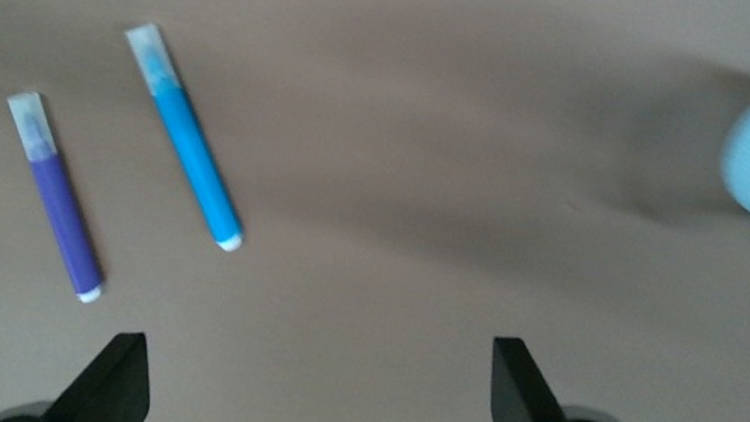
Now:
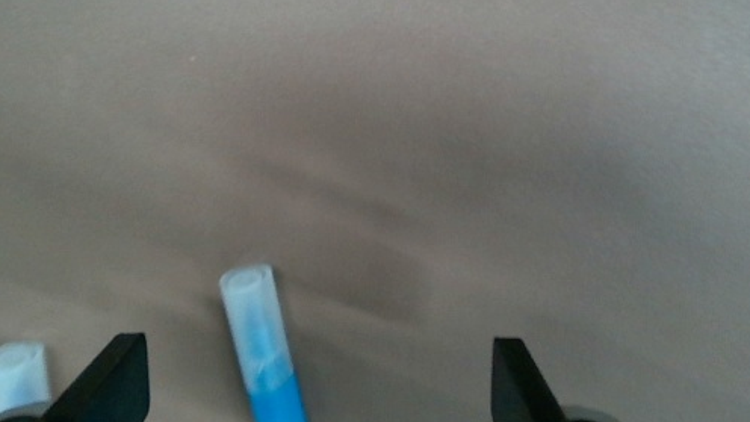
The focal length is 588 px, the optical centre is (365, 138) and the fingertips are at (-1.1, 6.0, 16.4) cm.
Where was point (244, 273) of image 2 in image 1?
[138, 28]
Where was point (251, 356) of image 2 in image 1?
[149, 72]
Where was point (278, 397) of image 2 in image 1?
[170, 98]
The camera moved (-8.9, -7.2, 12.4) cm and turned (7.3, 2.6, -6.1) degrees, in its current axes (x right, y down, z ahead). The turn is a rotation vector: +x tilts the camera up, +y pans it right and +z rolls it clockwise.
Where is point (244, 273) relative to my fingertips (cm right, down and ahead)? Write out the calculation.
Same point in image 1: (138, 28)
Lens distortion: small
With the camera's turn undone = (138, 28) rotated by (-7.3, -2.6, 6.1) degrees = (120, 78)
Parallax in y = 78 - 273 = -195 px
Pixels from centre = 78 - 138 = -60 px
Depth = (focal length * move down - pixels from centre * move ahead) / parallax = (588 * (-7.2) - (-60) * 12.4) / (-195) = (-4233.6 - (-744)) / (-195) = -3489.6 / (-195) = 17.9 cm
Right of the camera = (x - centre x) * depth / focal length = (244 - 365) * 17.9 / 588 = -3.7 cm
Down from the camera = (y - centre y) * depth / focal length = (273 - 138) * 17.9 / 588 = 4.1 cm
Offset = (right, down, depth) - fingertips = (-3.7, 4.1, 17.9) - (-1.1, 6.0, 16.4) = (-2.6, -1.9, 1.5) cm
Between the fingers? no
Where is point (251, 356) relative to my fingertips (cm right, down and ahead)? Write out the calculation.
Same point in image 1: (149, 72)
Lens distortion: small
With the camera's turn undone = (149, 72) rotated by (-7.3, -2.6, 6.1) degrees = (125, 122)
Parallax in y = 122 - 356 = -234 px
Pixels from centre = 122 - 138 = -16 px
Depth = (focal length * move down - pixels from centre * move ahead) / parallax = (588 * (-7.2) - (-16) * 12.4) / (-234) = (-4233.6 - (-198.4)) / (-234) = -4035.2 / (-234) = 17.2 cm
Right of the camera = (x - centre x) * depth / focal length = (251 - 365) * 17.2 / 588 = -3.3 cm
Down from the camera = (y - centre y) * depth / focal length = (356 - 138) * 17.2 / 588 = 6.4 cm
Offset = (right, down, depth) - fingertips = (-3.3, 6.4, 17.2) - (-1.1, 6.0, 16.4) = (-2.2, 0.4, 0.8) cm
Between the fingers? maybe
